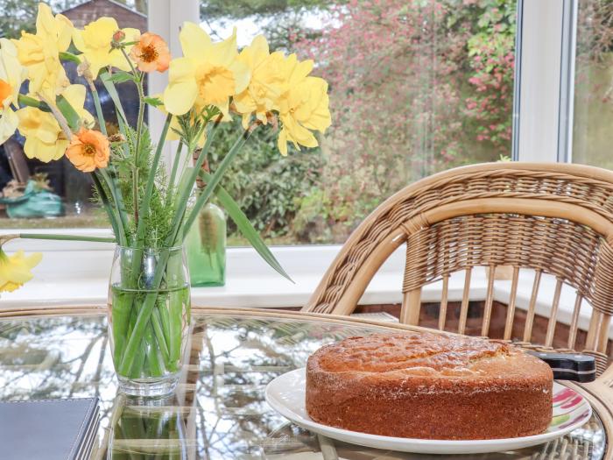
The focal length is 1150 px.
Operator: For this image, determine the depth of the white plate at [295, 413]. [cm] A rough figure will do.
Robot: Somewhere near 99 centimetres.
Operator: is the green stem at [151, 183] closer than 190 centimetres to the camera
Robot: yes
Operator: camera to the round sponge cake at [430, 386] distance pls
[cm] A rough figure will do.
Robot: About 94 centimetres.
